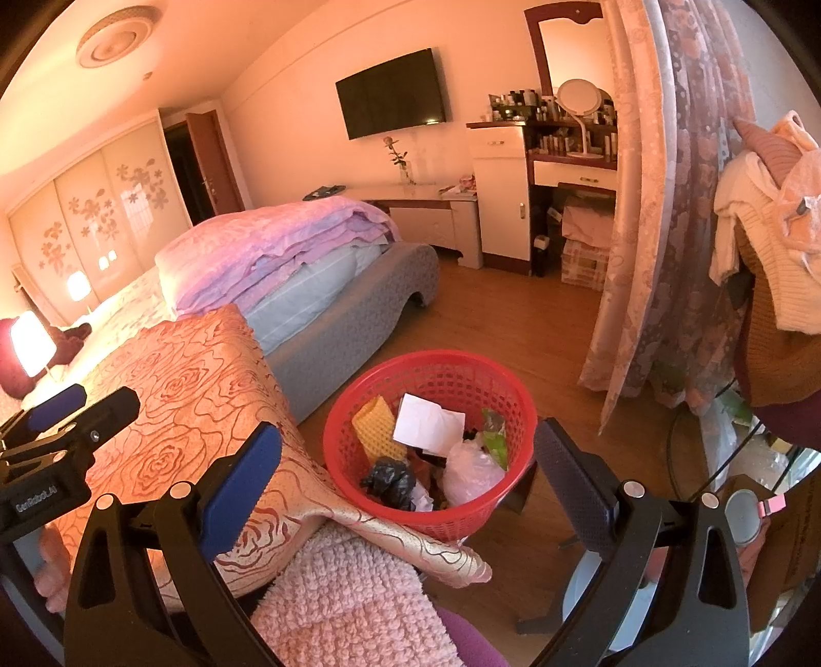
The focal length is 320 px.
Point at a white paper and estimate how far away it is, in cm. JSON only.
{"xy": [428, 424], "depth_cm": 36.1}
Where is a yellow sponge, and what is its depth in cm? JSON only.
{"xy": [377, 428], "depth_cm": 33.7}
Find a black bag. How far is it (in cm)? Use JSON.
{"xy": [389, 479], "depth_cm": 29.1}
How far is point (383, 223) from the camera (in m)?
1.28
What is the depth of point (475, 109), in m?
1.48
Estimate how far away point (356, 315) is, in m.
1.10
